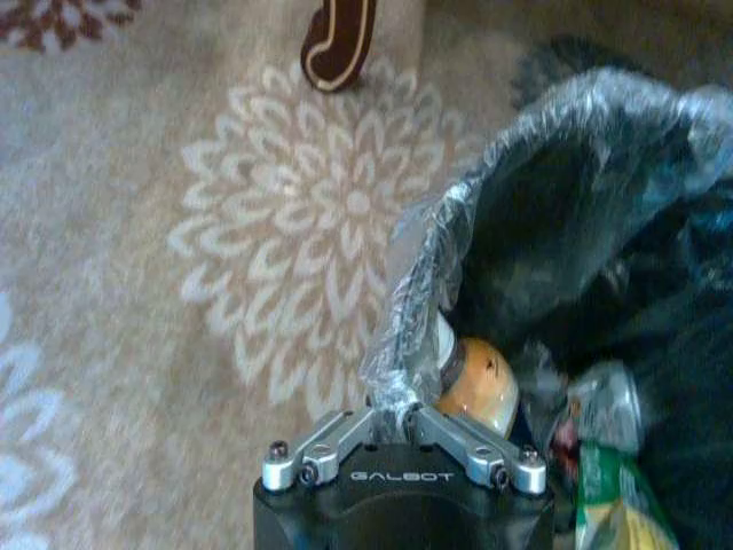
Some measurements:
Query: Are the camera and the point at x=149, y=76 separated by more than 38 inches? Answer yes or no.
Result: no
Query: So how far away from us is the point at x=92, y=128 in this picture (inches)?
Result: 19.3 inches or so.
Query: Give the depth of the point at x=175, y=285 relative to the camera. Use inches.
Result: Estimated at 17.2 inches.
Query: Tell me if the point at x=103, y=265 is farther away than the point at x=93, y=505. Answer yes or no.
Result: yes
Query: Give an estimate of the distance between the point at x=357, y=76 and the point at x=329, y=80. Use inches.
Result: They're about 1.8 inches apart.
